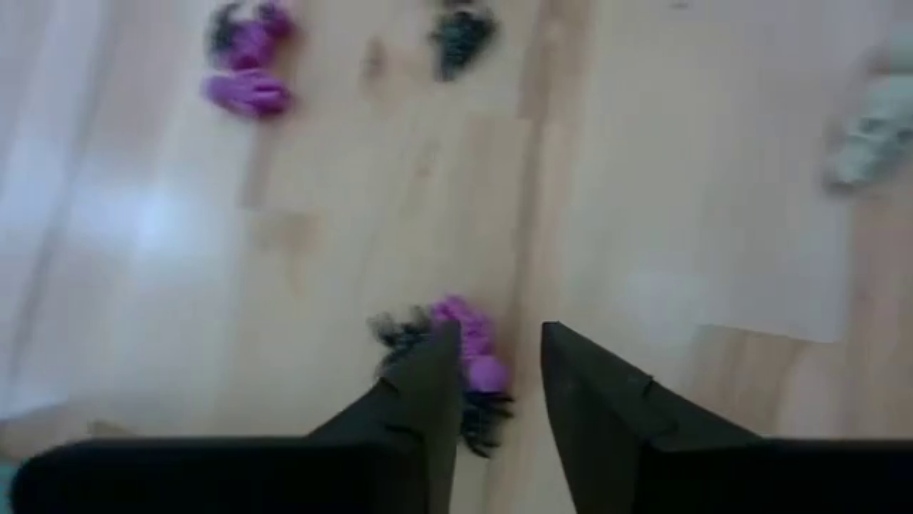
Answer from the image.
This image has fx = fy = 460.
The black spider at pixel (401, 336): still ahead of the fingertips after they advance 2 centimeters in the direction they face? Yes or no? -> yes
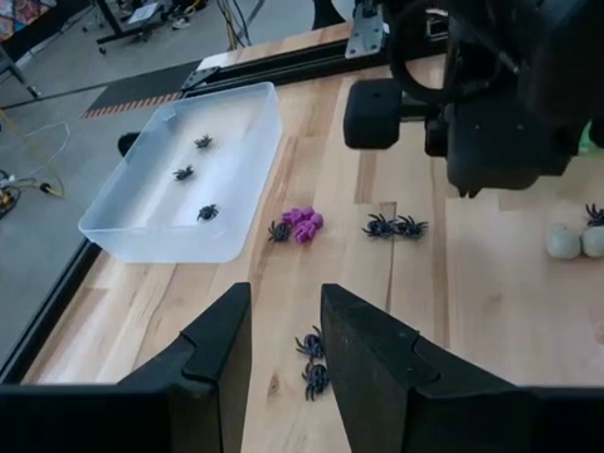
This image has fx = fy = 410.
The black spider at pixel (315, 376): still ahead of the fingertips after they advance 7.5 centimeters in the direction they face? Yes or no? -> yes
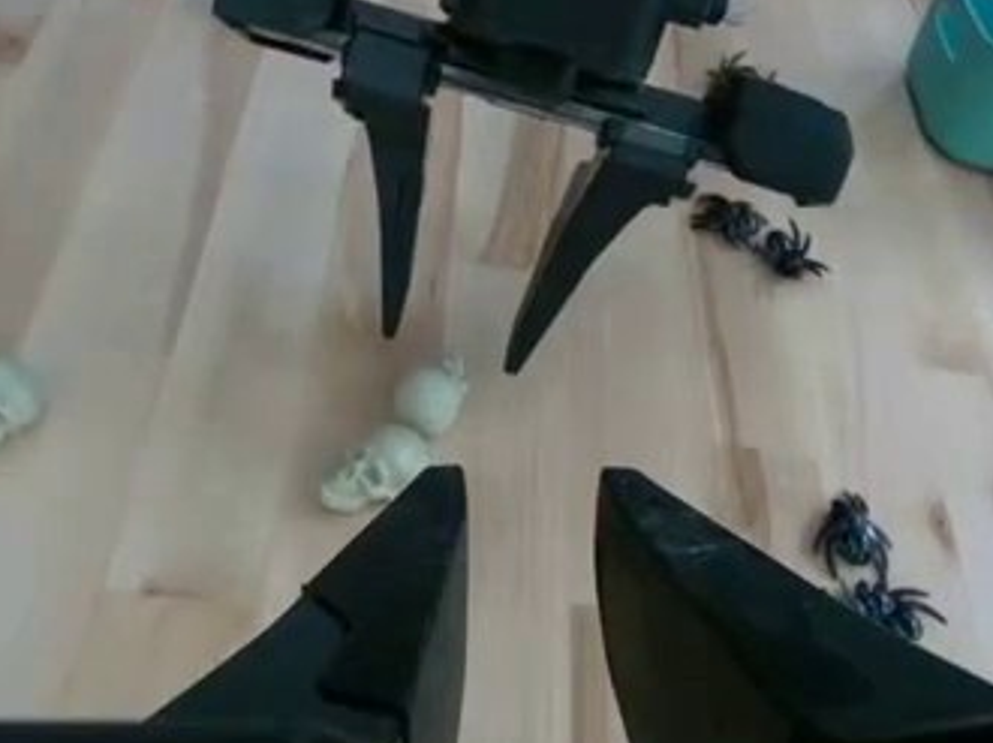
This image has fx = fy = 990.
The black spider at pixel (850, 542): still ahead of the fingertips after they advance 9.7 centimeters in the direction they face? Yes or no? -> yes
